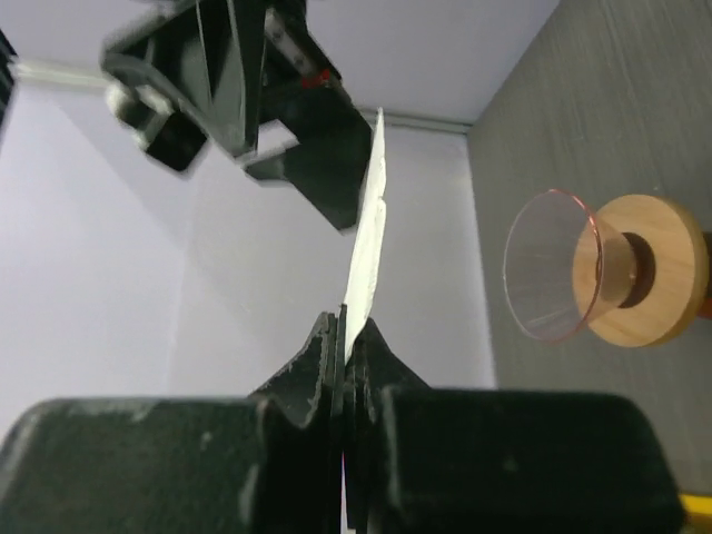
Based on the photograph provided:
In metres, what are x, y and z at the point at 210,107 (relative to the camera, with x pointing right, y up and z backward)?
(-0.064, 0.070, -0.189)

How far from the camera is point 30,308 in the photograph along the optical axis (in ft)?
2.368

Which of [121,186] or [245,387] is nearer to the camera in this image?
[245,387]

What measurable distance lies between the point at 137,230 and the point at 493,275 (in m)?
0.660

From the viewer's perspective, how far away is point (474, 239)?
3.087 ft

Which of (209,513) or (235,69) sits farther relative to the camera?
(235,69)

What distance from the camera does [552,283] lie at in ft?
1.271

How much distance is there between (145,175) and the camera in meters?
0.834

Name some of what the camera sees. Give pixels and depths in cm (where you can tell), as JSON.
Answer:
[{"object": "filter", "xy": [364, 256]}, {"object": "dripper", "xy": [601, 268], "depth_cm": 27.4}]

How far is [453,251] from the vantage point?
0.921 m

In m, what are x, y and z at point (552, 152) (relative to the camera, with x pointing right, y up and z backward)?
(0.295, 0.175, -0.655)

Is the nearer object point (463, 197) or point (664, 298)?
point (664, 298)

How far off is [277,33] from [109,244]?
0.686 meters

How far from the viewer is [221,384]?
74.4 cm

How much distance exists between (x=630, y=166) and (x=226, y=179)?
684mm

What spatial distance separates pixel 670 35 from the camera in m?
0.468

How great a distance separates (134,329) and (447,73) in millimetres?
758

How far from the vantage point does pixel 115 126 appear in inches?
33.71
